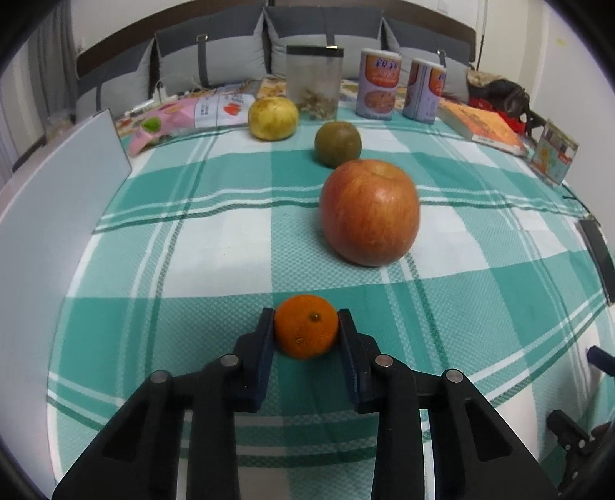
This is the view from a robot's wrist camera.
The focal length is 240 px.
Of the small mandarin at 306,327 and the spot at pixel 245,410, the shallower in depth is the spot at pixel 245,410.
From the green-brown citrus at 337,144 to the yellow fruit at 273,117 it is 9.2 centimetres.
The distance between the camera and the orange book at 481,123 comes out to 33.5 centimetres.
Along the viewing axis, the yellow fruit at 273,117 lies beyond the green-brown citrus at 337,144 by 3.4 centimetres.
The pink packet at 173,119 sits 27.1 centimetres from the camera.
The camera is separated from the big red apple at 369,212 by 12.1 centimetres.
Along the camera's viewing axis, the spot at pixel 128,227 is 18.1 centimetres out.
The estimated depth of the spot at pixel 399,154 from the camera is 25.4 centimetres.
